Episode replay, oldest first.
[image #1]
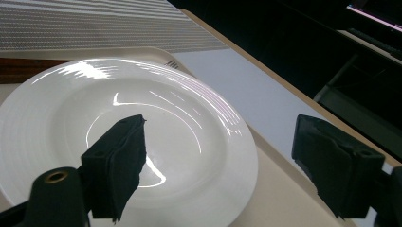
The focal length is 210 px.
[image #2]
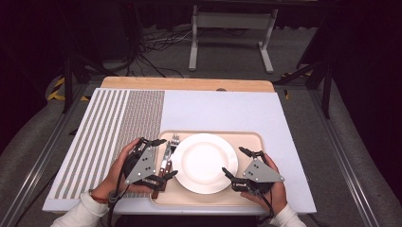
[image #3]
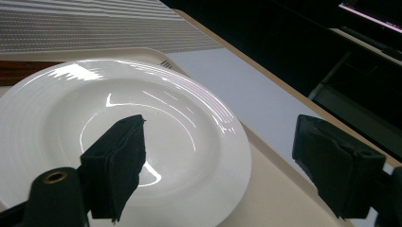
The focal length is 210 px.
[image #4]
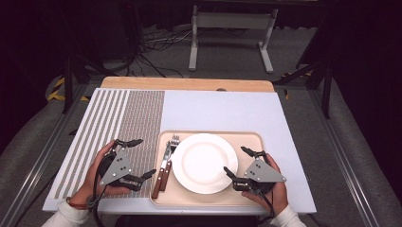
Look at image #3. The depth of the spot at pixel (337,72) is 151 cm.
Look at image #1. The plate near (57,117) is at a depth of 17 cm.
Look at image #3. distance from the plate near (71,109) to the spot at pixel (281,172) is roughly 24 cm
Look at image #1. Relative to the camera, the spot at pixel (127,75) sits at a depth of 24 cm.
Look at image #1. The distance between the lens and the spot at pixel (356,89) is 147 cm.
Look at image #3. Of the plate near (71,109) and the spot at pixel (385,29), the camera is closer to the plate near (71,109).
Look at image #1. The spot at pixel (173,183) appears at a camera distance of 19 cm.
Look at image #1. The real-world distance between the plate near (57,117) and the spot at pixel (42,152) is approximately 4 cm.
